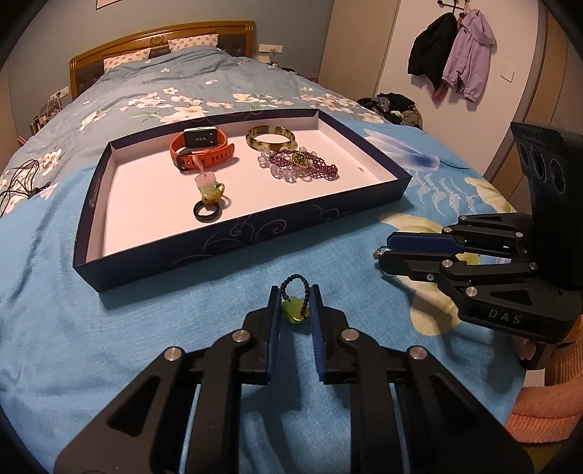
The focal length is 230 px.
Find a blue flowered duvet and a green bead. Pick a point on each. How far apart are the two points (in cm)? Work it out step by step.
Blue flowered duvet: pixel (124, 326), depth ≈ 10.1 cm
Green bead: pixel (290, 306), depth ≈ 12.5 cm
Offset in the image plane ≈ 10.5 cm
Depth offset = 12.5 - 10.1 = 2.4 cm
Straight-line distance = sqrt(offset in the image plane^2 + depth offset^2) = sqrt(10.5^2 + 2.4^2) = 10.8 cm
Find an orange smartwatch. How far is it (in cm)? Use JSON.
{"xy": [205, 143], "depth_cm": 23.5}
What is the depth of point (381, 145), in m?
0.321
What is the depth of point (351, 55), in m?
1.648
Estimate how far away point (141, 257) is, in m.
0.112
